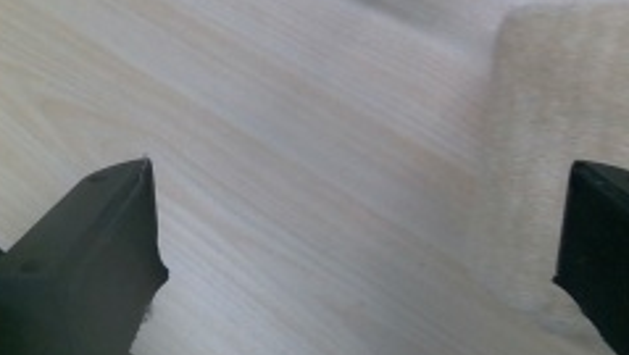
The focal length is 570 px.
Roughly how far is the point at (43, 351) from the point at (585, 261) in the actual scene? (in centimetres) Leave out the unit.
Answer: 7.9
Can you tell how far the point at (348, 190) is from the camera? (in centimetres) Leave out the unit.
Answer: 20.7
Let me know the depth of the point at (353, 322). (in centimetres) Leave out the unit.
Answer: 21.0
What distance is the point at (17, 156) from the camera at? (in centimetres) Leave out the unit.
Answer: 25.8
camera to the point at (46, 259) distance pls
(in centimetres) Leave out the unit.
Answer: 6.9
